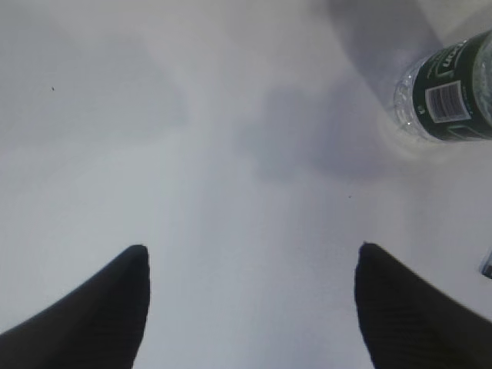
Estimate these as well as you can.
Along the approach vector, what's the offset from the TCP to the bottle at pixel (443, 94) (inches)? The along-axis distance from the fingertips to the bottle at pixel (443, 94) works out to 4.3 in.
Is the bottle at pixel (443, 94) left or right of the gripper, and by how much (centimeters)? With respect to the gripper tips, the lateral displacement of the bottle at pixel (443, 94) is 10.5 cm right.
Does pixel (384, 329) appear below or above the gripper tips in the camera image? Pixel (384, 329) appears below the gripper tips in the camera image.
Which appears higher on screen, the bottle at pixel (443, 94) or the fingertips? The bottle at pixel (443, 94) is higher in the 2D image.
